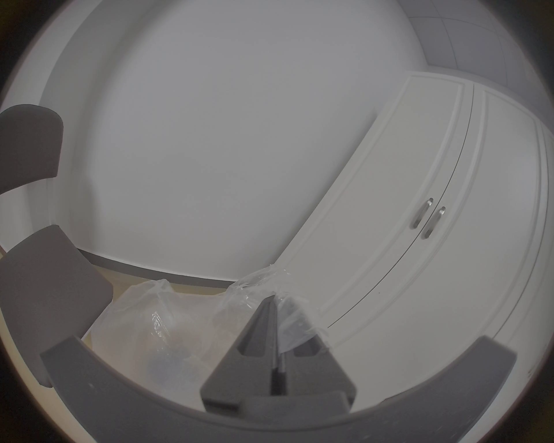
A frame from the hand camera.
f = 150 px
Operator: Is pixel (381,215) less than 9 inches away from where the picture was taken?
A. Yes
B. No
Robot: B
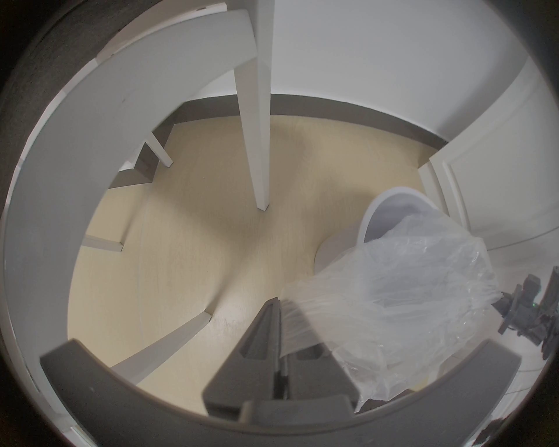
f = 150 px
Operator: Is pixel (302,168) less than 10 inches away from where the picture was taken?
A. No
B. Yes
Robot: A
